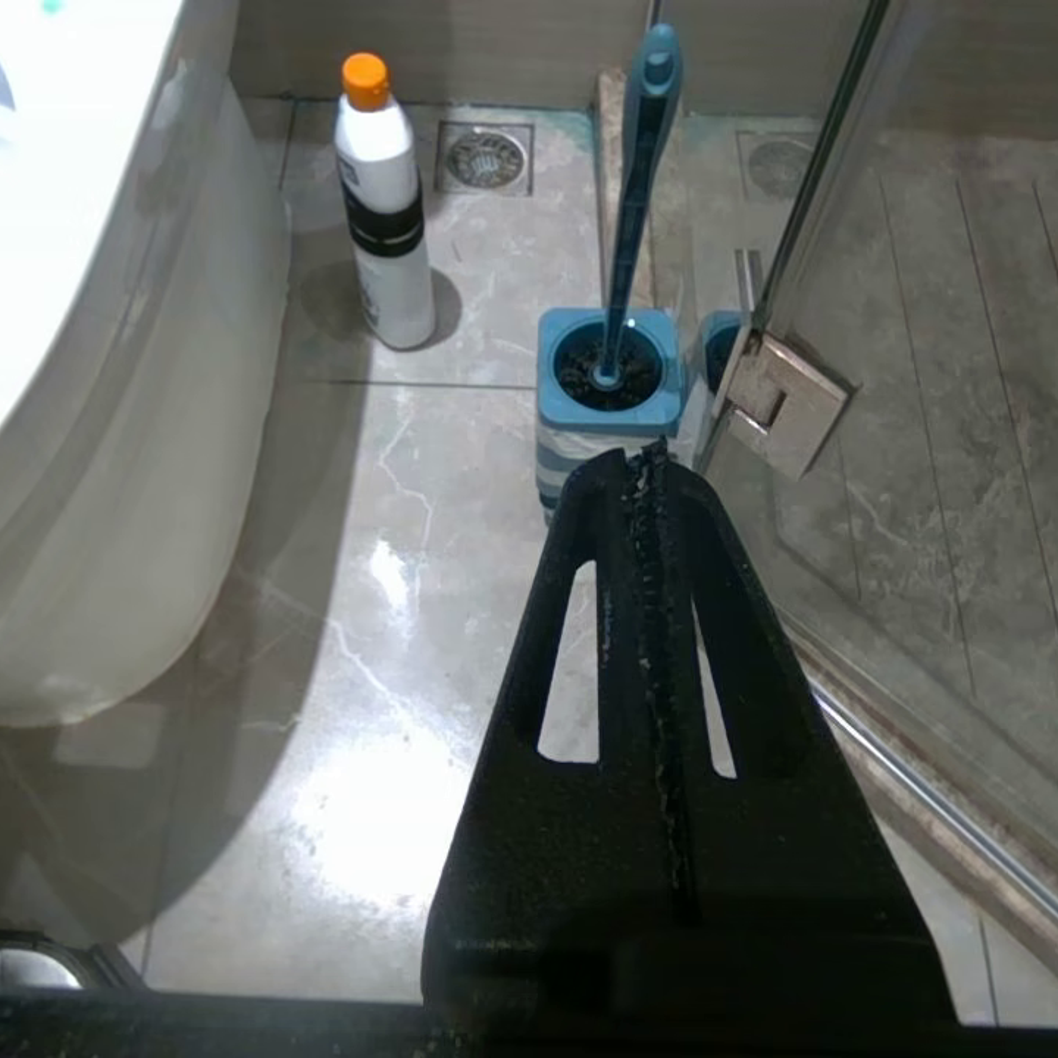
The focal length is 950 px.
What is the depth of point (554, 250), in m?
0.907
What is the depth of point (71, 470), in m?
0.434
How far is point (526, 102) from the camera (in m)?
0.967
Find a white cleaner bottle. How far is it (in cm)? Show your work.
Location: (371, 122)
Edge pixels: (345, 206), (419, 195)
Apparent span = √((419 − 345)² + (206 − 195)²) = 75 px
Actual span ≈ 5.5 cm
Distance = focal length × actual span ÷ apparent span = 950 × 5.5 ÷ 75 = 69.7 cm
